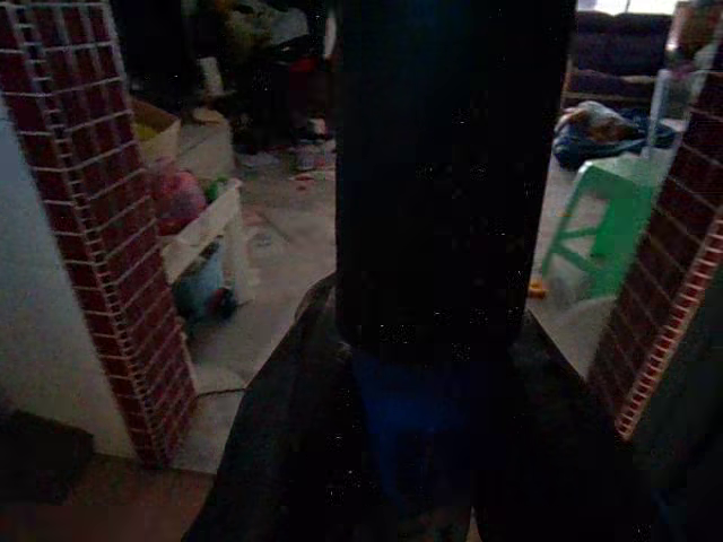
For this image, determine the depth of the spot at (533, 410). 2.4 inches
Camera-wise, the spot at (151, 459) or the spot at (46, 125), which is closer? the spot at (46, 125)
What is the depth value of the spot at (5, 58)? 21.9 inches
Can you tell how far the spot at (115, 224) is from the camera? 28.3 inches
How far does the camera sit from the spot at (14, 277)? 29.4 inches
